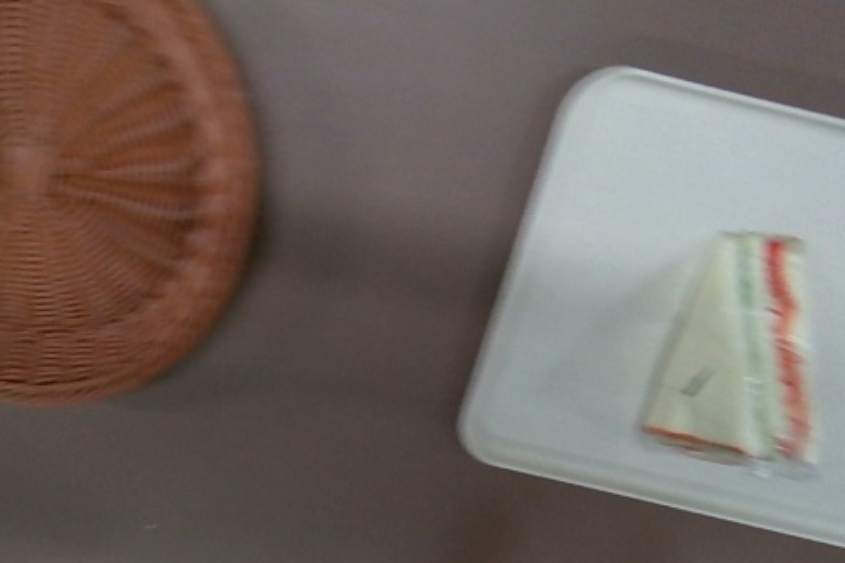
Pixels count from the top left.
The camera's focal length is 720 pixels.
Sweeping your eyes across from the left edge, would the sandwich be seen after or before the midpoint?
After
If the camera wanted to lean toward the sandwich, which way would it lean, right or left?
Right
